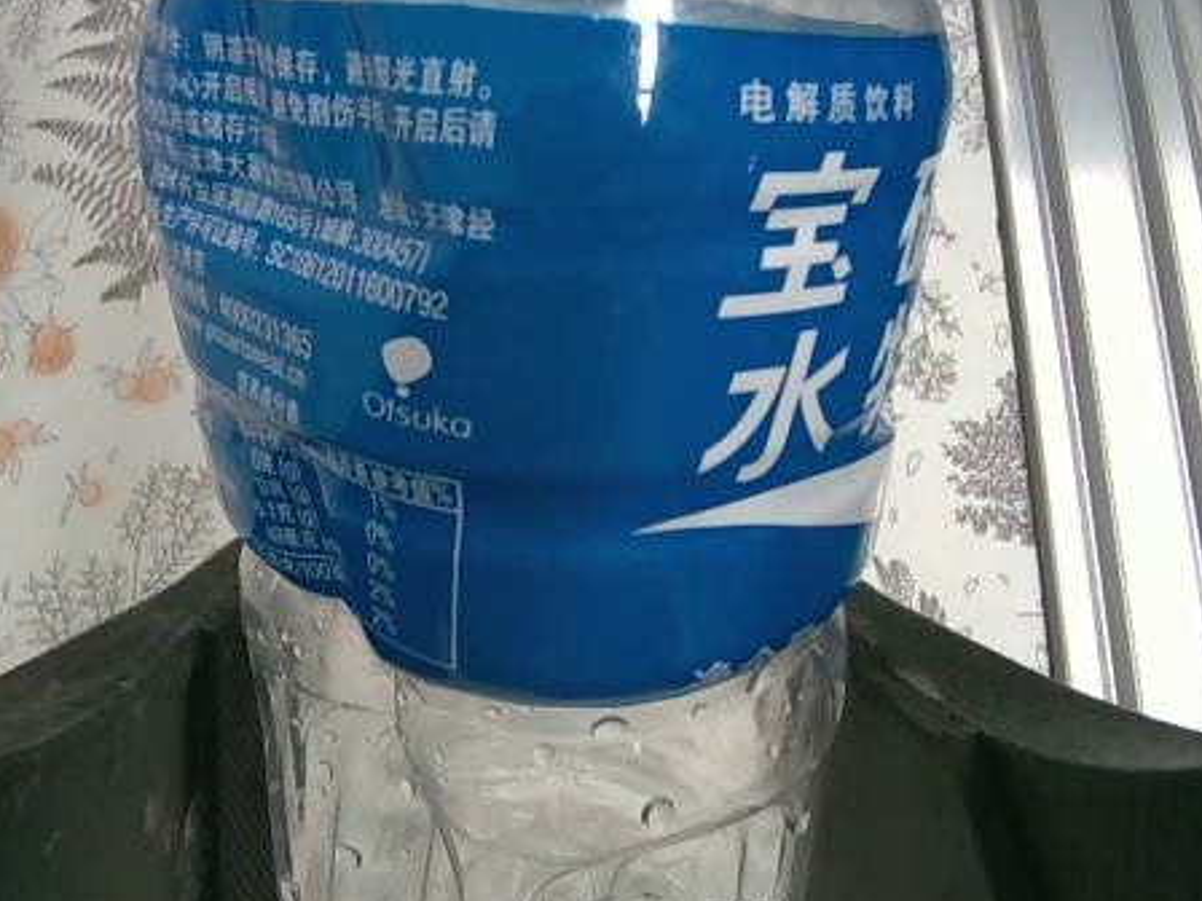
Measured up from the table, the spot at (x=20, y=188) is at 0.00 m.
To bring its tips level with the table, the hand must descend 0.18 m.
